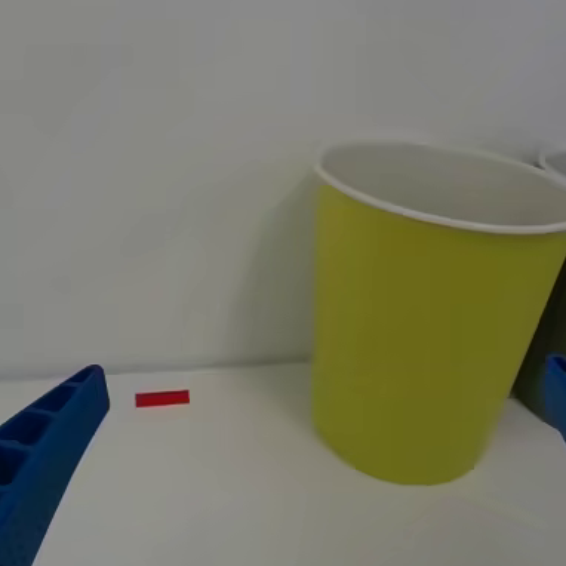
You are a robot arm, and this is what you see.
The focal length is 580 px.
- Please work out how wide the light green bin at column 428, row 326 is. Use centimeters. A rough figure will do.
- about 17 cm
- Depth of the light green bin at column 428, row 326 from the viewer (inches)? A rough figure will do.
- about 15 in
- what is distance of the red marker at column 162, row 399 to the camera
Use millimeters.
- about 503 mm
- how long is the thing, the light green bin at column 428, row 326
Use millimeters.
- about 278 mm
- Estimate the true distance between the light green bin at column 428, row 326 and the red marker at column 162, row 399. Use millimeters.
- about 256 mm
